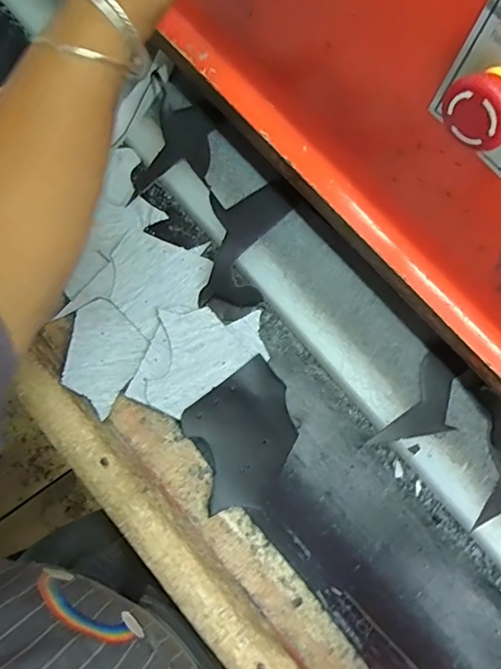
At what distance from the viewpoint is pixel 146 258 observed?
0.48m

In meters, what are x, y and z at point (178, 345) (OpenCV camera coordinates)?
(-0.070, 0.011, 0.461)

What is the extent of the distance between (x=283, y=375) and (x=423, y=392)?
131mm

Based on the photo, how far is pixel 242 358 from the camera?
46.9 cm

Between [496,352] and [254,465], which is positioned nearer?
[496,352]

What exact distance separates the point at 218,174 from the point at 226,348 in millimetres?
177

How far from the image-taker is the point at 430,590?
428 millimetres

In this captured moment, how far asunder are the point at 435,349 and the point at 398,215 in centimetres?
13.9

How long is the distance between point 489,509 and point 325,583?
0.516 ft

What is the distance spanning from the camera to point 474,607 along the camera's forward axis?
426mm

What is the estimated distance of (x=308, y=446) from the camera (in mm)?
455

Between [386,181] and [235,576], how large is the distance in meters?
0.35

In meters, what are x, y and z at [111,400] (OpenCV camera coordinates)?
(-0.124, 0.059, 0.425)

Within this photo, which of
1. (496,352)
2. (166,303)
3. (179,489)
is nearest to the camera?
(496,352)

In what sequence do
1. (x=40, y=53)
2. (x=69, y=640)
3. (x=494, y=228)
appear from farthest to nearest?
(x=494, y=228), (x=40, y=53), (x=69, y=640)

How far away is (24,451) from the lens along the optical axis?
1.22 m

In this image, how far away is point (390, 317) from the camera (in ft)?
1.49

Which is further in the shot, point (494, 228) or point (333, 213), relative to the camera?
point (333, 213)

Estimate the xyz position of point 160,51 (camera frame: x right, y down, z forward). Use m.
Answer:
(-0.093, -0.291, 0.488)

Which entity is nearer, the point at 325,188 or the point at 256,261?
the point at 325,188

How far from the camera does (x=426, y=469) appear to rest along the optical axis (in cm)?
42.3

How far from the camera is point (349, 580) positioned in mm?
418

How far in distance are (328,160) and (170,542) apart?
34.5 cm
